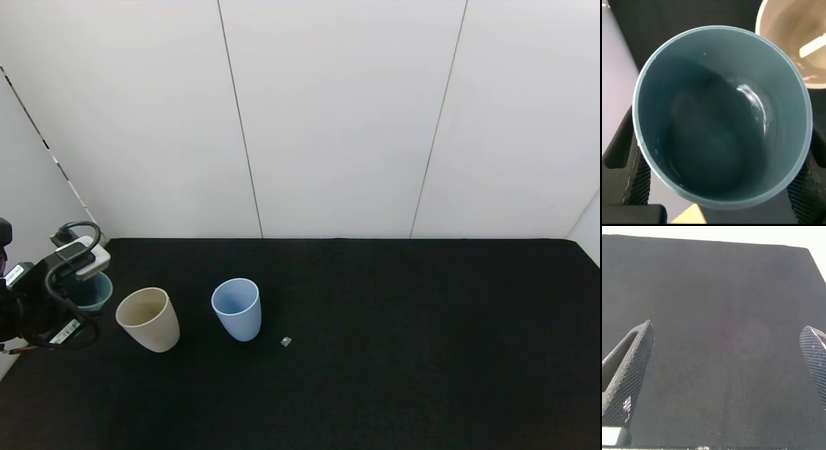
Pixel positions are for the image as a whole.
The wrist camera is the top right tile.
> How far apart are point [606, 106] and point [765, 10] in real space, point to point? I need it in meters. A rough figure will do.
0.25
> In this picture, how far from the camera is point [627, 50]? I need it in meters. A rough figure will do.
0.38
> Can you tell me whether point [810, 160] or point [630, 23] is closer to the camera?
point [810, 160]
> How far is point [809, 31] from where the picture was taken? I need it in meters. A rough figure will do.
0.22
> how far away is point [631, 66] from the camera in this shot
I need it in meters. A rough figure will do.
0.37
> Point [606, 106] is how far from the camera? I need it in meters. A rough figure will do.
0.30
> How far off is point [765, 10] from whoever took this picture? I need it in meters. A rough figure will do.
0.15
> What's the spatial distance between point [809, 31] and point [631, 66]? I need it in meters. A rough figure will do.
0.28
